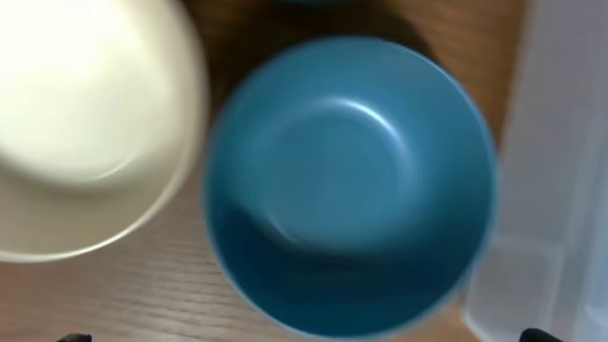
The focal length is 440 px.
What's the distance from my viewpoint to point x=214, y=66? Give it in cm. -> ~29.0 cm
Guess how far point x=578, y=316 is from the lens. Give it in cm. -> ~33.6 cm
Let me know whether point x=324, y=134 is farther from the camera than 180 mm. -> yes
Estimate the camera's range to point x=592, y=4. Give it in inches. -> ~13.1 in
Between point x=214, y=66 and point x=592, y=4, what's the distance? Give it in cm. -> ~27.9 cm
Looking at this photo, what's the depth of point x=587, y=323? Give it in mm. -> ~337 mm
